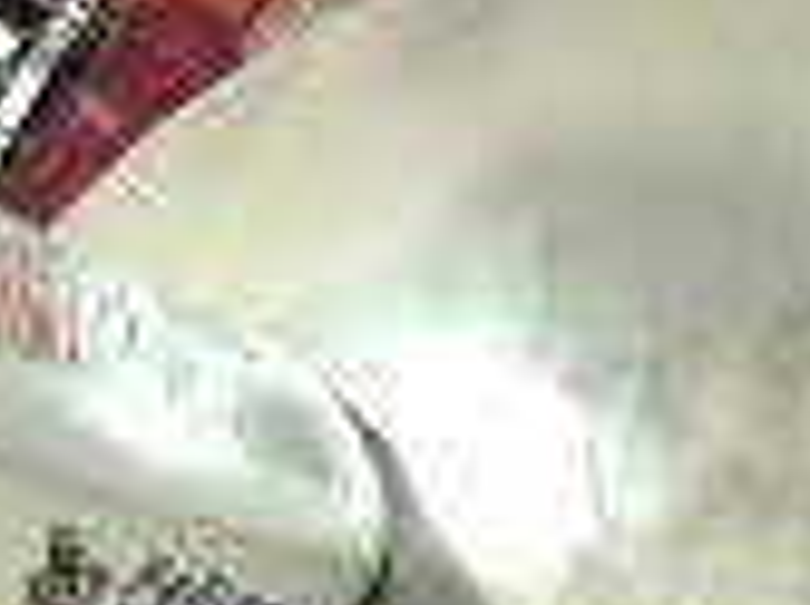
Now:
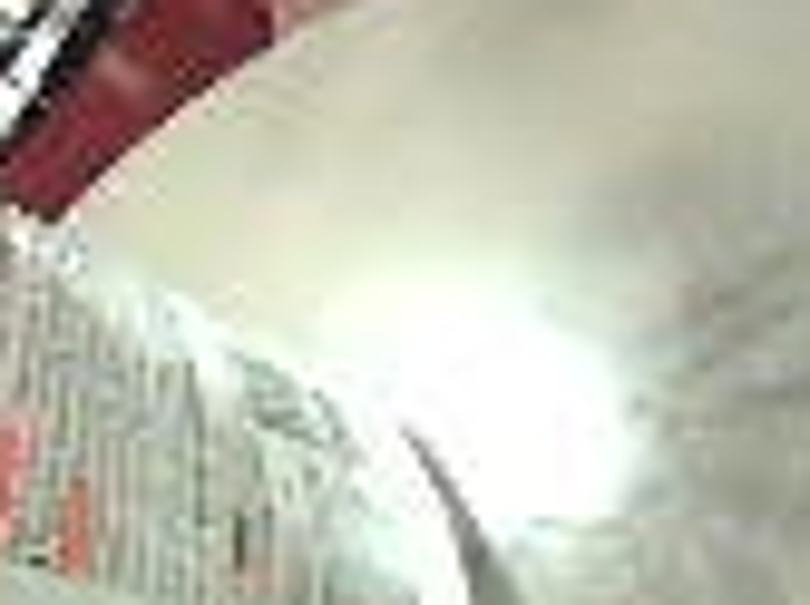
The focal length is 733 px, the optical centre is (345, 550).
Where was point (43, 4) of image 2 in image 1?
[24, 44]
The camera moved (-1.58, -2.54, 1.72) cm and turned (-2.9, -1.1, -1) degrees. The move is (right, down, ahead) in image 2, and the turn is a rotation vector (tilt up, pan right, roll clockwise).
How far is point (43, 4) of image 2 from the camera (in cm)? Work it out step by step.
Same point in image 1: (24, 44)
Lens distortion: too large to triangulate
Estimated depth: about 396.8 cm
